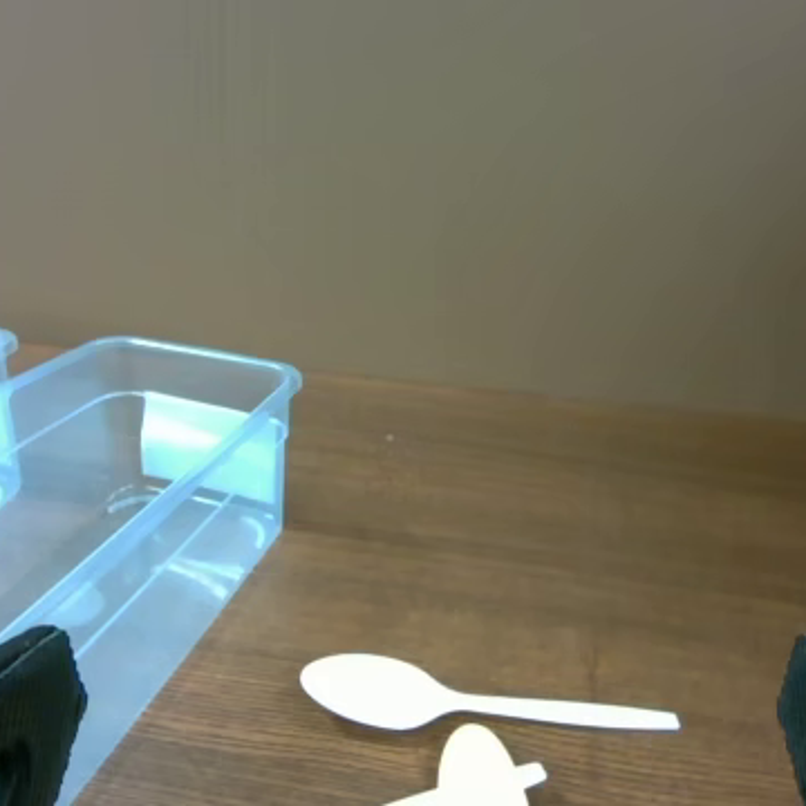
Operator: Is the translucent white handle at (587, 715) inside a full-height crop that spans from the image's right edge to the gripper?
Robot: yes
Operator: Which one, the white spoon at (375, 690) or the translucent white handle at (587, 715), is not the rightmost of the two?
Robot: the white spoon
